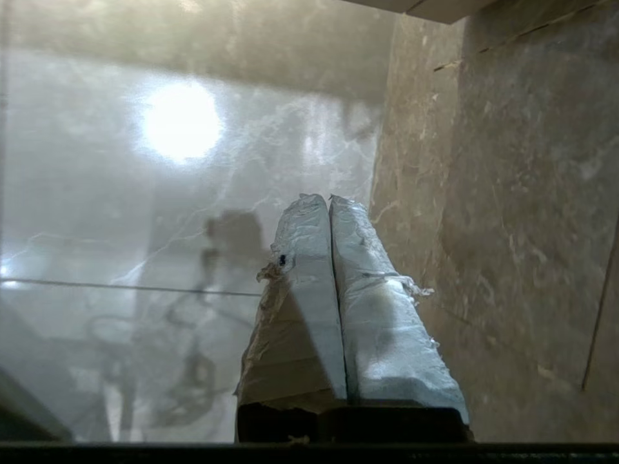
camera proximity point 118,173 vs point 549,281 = Point 549,281.
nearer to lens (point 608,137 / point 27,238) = Point 608,137.
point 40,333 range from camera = 613 millimeters.
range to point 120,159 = 607 millimeters.
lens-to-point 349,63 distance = 675 millimeters.
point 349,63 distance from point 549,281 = 468 millimeters.
